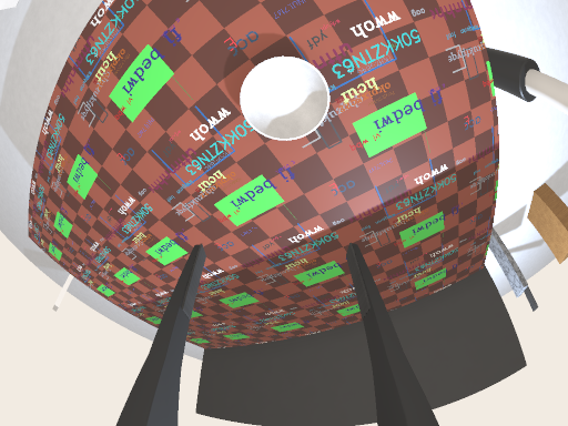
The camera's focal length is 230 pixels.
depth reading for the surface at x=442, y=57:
8.7 inches
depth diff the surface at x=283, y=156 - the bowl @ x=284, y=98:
2.6 inches
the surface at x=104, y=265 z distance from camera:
22.9 inches
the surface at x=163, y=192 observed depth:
15.4 inches
